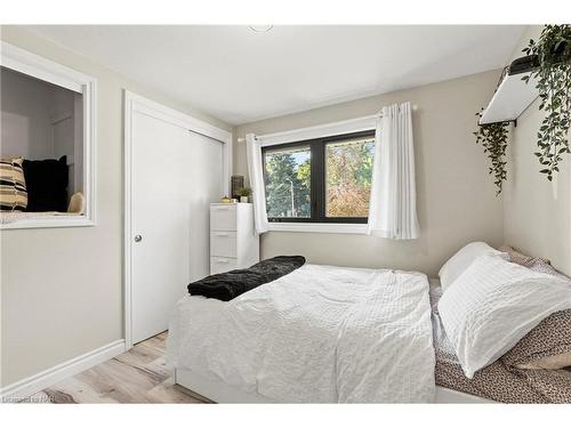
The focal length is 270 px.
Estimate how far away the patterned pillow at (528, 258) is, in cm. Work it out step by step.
Endpoints: (499, 247), (552, 266)
Real span ~ 32.5 cm
Span in pixels = sqrt((552 - 499)**2 + (266 - 247)**2) = 56 px
Depth = focal length * real span / span in pixels = 270 * 32.5 / 56 = 156.7 cm
